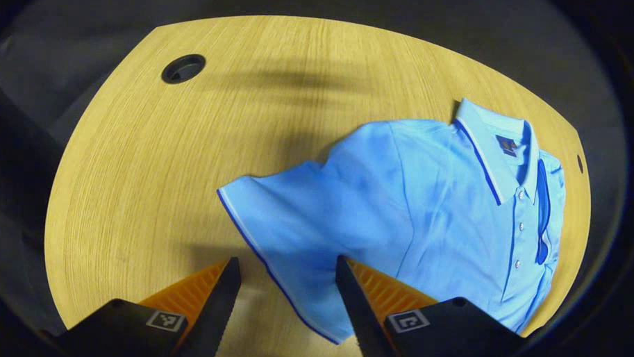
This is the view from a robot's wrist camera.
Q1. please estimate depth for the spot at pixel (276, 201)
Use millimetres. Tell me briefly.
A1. 152 mm or so.

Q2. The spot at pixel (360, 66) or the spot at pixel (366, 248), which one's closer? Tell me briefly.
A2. Going with the spot at pixel (366, 248).

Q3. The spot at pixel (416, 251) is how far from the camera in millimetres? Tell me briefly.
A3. Close to 150 mm.

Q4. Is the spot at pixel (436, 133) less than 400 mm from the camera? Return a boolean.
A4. True

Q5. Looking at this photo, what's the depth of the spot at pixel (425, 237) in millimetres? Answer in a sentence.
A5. That's 155 mm.

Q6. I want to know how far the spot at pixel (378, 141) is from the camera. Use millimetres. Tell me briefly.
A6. About 171 mm from the camera.

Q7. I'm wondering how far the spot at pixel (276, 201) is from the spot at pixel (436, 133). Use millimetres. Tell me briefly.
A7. Straight line: 158 mm.

